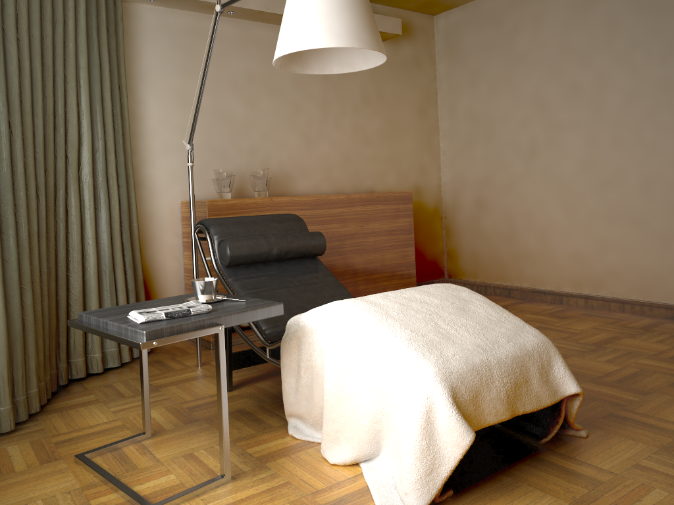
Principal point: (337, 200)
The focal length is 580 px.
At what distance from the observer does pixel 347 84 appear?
4.66m

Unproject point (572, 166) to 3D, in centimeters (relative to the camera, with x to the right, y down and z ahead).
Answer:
(171, -25, 422)

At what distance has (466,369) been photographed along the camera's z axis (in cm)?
172

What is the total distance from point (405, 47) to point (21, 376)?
3845 mm

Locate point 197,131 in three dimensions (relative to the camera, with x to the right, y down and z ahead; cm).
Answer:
(-94, -46, 390)

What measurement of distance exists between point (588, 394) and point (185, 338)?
1.72m

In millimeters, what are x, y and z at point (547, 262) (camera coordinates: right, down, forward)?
(1601, 471, 4426)

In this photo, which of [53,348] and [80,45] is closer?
[53,348]

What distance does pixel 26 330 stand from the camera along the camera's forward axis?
246 cm

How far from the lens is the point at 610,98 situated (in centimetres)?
398

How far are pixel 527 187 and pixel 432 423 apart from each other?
324cm

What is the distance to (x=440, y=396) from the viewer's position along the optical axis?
1624mm

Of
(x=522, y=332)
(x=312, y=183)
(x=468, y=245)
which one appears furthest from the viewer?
(x=468, y=245)

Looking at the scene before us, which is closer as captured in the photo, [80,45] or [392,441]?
[392,441]

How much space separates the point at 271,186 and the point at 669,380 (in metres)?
2.71

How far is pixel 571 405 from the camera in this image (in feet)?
6.36

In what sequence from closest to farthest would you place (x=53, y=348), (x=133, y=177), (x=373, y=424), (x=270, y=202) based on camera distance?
(x=373, y=424) → (x=53, y=348) → (x=133, y=177) → (x=270, y=202)

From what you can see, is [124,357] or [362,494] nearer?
[362,494]

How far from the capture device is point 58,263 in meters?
2.84

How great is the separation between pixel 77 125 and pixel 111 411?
141cm

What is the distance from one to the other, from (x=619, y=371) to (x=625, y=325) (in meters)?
1.00

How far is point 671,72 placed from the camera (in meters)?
3.66

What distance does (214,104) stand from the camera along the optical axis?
157 inches
